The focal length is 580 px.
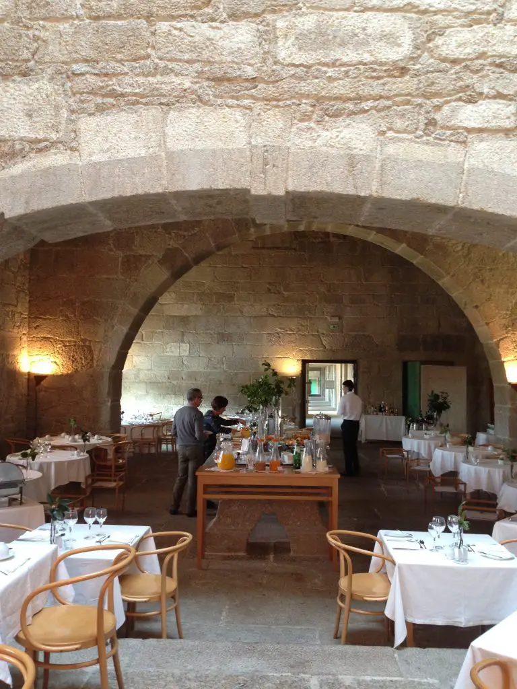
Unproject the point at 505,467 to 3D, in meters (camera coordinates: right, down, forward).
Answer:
(2.34, 1.17, 5.51)

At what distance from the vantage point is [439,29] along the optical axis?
2.79m

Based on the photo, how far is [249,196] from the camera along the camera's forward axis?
288 cm

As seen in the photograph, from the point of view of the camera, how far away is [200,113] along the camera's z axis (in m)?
2.81

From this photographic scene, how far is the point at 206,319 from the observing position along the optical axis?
11.3 meters

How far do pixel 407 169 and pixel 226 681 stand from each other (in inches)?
94.8

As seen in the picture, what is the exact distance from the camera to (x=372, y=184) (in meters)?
2.76

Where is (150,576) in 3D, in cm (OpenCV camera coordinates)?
(-61, 131, 326)

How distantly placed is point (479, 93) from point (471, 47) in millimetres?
225

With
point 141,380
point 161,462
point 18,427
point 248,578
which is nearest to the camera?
point 248,578

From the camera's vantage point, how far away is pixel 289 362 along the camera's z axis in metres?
11.4

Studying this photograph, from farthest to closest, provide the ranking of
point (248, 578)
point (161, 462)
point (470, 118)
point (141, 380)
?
point (141, 380) → point (161, 462) → point (248, 578) → point (470, 118)

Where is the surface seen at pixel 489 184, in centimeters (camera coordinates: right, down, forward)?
(108, -75, 273)

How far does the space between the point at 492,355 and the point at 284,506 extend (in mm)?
4140

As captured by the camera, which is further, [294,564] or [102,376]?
[102,376]

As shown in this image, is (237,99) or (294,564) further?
(294,564)

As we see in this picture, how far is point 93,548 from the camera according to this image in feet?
9.43

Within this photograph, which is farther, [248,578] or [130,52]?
[248,578]

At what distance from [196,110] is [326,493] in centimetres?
289

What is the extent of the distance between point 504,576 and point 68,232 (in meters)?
2.91

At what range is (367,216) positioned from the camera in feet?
10.1

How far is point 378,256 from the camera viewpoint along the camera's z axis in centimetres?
1145

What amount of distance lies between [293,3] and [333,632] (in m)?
3.30
